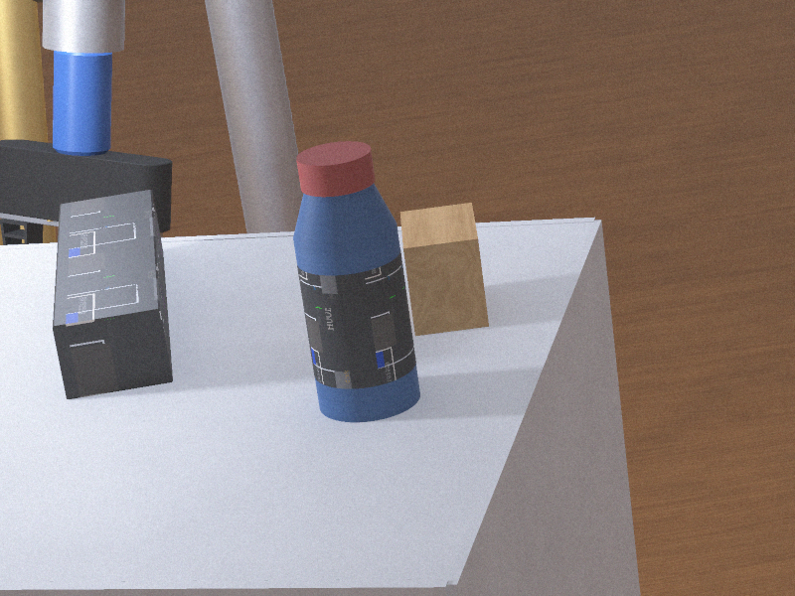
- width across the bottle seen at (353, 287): 42 mm
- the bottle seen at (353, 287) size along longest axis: 113 mm
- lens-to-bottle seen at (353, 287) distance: 899 mm
